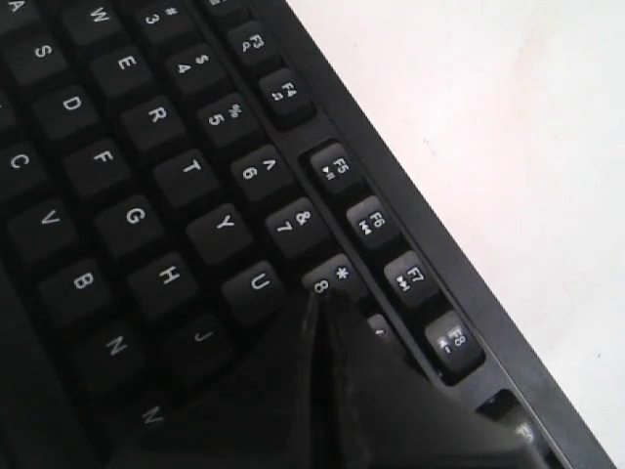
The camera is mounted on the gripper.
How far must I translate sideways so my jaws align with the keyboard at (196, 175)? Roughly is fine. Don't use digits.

left: three centimetres

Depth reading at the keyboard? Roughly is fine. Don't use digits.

thirteen centimetres

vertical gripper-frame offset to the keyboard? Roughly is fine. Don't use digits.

up: four centimetres

